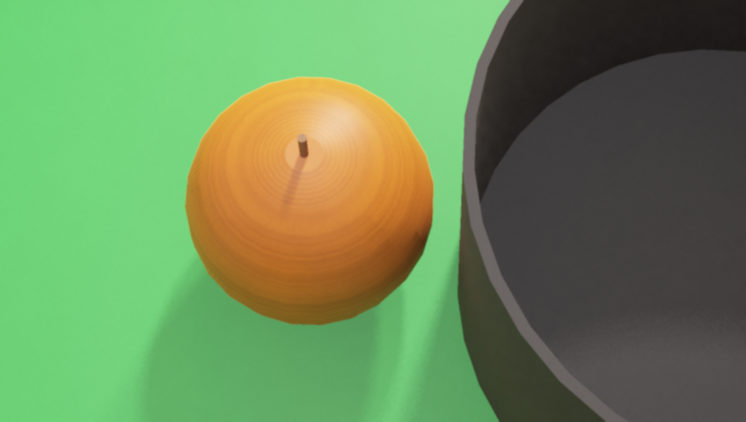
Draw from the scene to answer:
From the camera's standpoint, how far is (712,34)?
0.480 metres

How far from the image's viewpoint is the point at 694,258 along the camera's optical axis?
46.2cm

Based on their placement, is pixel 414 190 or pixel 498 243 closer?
pixel 414 190

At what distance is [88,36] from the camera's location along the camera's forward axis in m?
0.498

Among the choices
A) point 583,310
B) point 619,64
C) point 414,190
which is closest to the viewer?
point 414,190

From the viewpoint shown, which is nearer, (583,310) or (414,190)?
(414,190)

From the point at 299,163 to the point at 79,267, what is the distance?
97 mm

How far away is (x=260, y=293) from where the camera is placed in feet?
1.370

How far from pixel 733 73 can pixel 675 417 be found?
11.6 centimetres

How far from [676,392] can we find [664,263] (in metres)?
0.040

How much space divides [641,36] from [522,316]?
0.481ft

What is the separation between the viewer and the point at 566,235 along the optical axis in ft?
1.526

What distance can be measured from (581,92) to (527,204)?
4.3cm

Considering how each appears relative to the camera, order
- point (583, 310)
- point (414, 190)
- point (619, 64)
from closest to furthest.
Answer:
point (414, 190)
point (583, 310)
point (619, 64)

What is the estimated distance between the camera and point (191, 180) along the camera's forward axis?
42.7 cm

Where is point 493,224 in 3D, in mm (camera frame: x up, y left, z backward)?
(-4, -37, -467)

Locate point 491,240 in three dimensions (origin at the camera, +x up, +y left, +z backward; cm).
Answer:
(-0.9, -3.6, -46.5)

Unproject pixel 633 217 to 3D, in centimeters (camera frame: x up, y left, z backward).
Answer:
(-0.2, -8.0, -46.7)

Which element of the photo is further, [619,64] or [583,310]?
[619,64]

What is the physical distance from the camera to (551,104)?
482mm

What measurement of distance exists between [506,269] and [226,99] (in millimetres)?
106

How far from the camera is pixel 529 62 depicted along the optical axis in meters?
0.436

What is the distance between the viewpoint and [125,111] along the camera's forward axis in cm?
48.7
